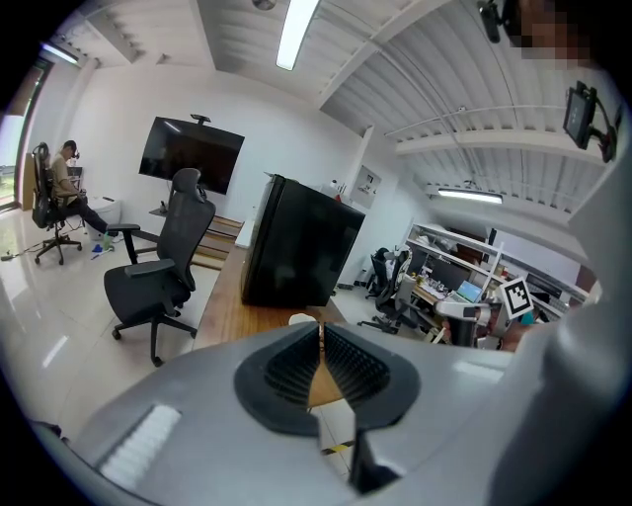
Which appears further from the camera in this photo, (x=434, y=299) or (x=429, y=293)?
(x=429, y=293)

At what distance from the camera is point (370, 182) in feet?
7.539

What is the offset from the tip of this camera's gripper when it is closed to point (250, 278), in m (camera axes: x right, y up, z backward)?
(-0.251, -0.043, -0.386)

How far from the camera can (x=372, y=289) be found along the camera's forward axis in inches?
118.63

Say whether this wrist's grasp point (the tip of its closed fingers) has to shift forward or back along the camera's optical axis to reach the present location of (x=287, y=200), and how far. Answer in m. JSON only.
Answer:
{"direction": "forward", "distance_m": 0.340}

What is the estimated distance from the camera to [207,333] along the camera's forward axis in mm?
340

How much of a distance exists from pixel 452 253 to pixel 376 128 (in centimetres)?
376.8

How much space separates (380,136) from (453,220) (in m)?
3.043

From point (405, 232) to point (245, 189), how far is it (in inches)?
132.09

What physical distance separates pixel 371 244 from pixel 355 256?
41.0 centimetres

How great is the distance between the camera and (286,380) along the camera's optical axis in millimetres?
67

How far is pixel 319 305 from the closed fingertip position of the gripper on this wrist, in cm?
59.3

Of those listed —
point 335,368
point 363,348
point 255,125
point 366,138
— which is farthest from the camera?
point 366,138

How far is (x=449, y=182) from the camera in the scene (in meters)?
2.433

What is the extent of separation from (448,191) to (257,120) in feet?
10.840

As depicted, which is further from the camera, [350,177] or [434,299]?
[350,177]

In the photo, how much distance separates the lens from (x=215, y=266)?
1715 millimetres

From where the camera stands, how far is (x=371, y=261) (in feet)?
9.486

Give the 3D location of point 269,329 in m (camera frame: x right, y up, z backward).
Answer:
(-0.172, -0.271, -0.464)

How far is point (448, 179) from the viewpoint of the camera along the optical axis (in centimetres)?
235.0

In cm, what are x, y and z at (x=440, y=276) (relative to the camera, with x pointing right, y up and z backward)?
(208.2, -43.3, -211.2)

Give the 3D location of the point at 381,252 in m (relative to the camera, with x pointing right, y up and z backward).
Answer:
(1.109, -0.028, -2.521)

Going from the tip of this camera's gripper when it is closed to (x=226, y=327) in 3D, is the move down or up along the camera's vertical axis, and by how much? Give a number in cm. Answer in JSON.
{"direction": "down", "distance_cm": 18.8}

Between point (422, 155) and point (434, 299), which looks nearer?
point (434, 299)

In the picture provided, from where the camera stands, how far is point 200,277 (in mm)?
1474

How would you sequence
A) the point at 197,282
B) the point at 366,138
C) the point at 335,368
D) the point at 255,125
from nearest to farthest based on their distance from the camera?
the point at 335,368
the point at 197,282
the point at 255,125
the point at 366,138

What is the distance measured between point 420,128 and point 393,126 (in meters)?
0.425
